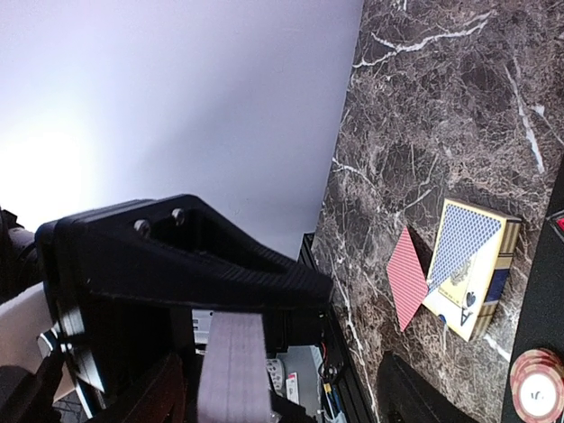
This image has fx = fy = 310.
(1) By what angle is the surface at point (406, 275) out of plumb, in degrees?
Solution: 77 deg
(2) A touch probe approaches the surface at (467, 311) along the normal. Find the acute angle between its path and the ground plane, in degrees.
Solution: 89 deg
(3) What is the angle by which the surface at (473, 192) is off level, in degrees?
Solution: 0 deg
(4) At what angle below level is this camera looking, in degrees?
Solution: 12 deg
